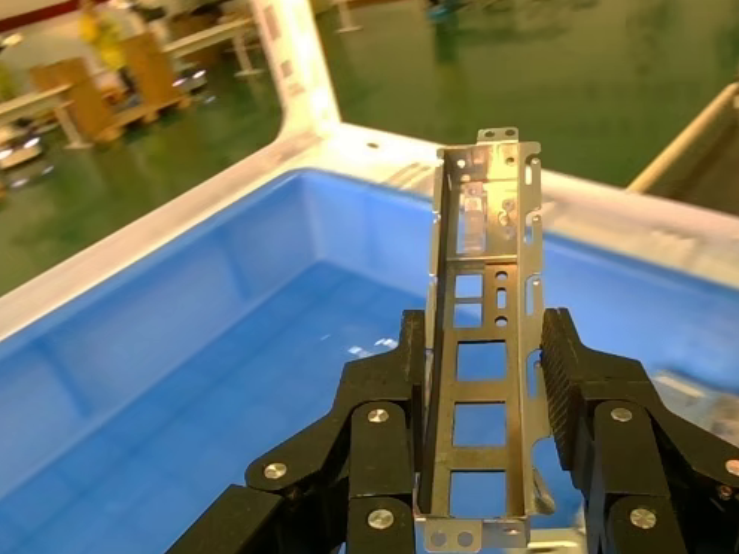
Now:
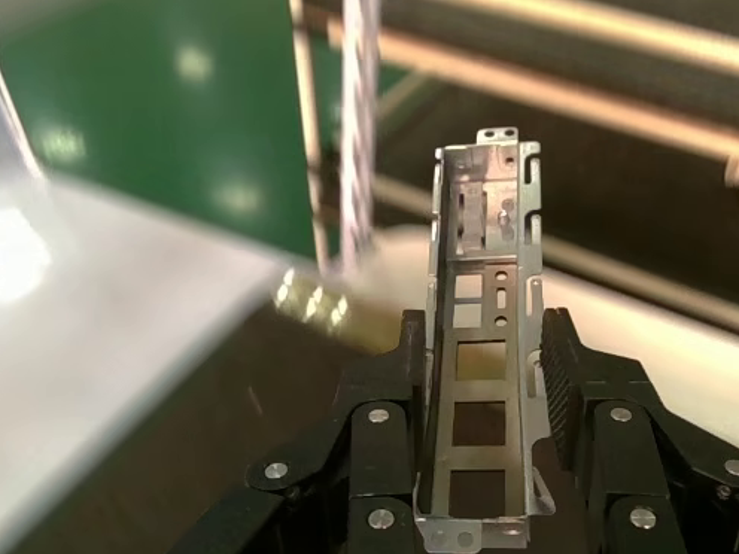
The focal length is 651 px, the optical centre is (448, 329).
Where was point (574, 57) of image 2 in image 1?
out of view
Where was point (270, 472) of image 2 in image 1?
on the gripper
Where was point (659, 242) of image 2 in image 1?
out of view
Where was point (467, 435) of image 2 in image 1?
moved
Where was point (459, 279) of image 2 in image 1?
moved
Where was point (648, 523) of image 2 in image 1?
on the gripper
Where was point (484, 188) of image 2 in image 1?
moved
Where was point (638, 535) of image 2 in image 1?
on the gripper
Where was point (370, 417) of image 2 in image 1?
on the gripper
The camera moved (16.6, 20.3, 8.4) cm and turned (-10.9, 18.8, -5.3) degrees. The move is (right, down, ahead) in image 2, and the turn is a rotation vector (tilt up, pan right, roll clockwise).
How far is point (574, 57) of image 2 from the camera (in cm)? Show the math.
Same point in image 1: out of view, so can't triangulate
Depth ≈ 87.6 cm
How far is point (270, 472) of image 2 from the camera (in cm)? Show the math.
Same point in image 1: it moves with the camera, so can't triangulate
Depth ≈ 10.8 cm
